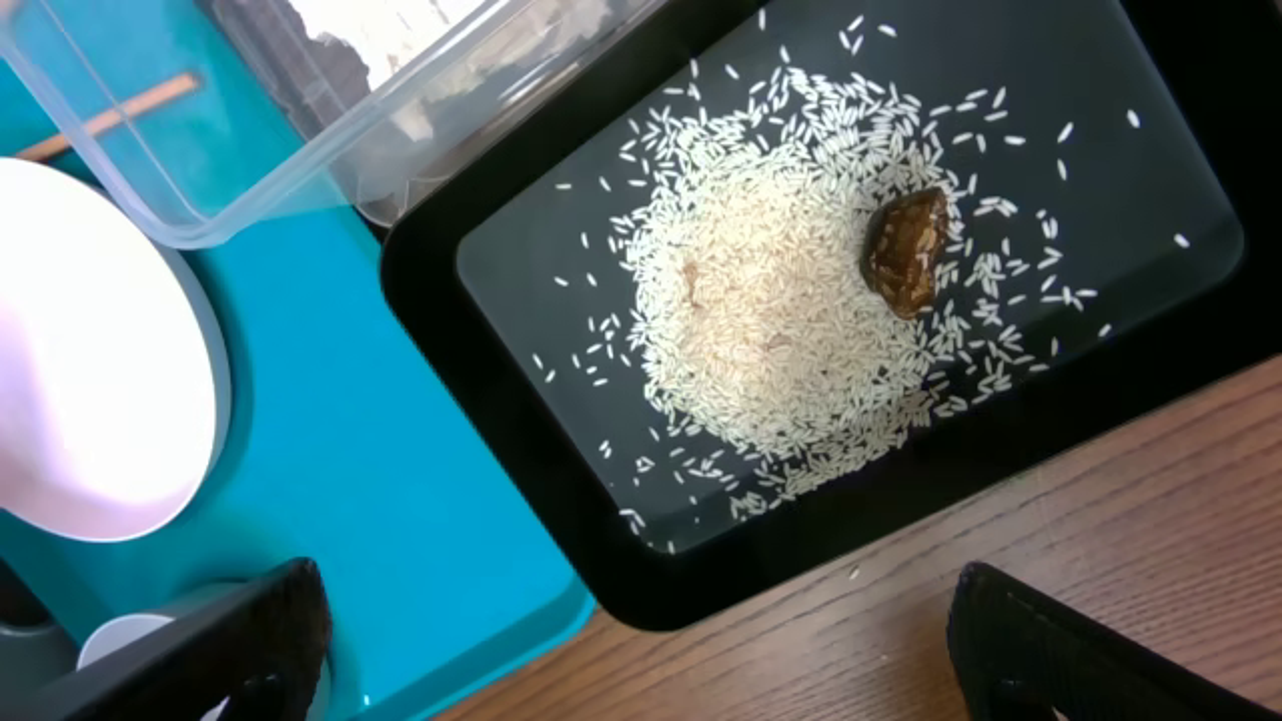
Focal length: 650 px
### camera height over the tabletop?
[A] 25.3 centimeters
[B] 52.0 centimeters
A

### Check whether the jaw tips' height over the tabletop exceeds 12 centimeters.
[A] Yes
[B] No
A

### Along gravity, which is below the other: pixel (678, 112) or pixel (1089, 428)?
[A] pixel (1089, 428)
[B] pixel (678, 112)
B

